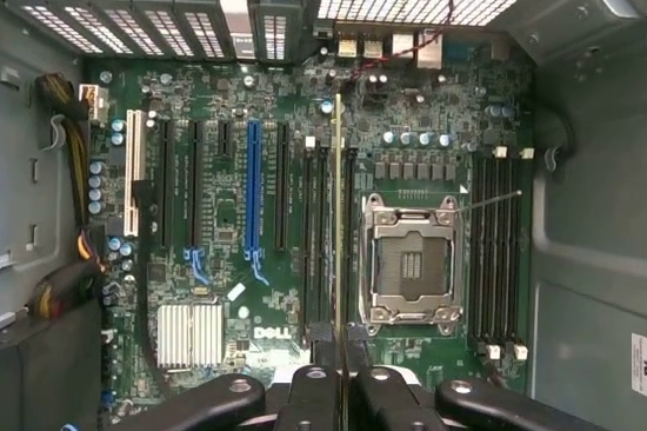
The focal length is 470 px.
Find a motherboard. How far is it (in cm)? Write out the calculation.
Pixel: (247, 183)
Endpoints: (108, 241), (529, 220)
Size in the image = √((529 - 108)² + (241 - 220)²) = 422 px
Actual size ≈ 30.4 cm
Distance from the camera = focal length × actual size / size in the image = 470 × 30.4 / 422 = 33.9 cm
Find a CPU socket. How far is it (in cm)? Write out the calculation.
Pixel: (412, 245)
Endpoints: (410, 322), (412, 208)
Size in the image = √((412 - 410)² + (322 - 208)²) = 114 px
Actual size ≈ 8.2 cm
Distance from the camera = focal length × actual size / size in the image = 470 × 8.2 / 114 = 33.8 cm
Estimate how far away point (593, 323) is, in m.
0.279
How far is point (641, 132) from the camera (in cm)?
24.4
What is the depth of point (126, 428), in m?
0.084
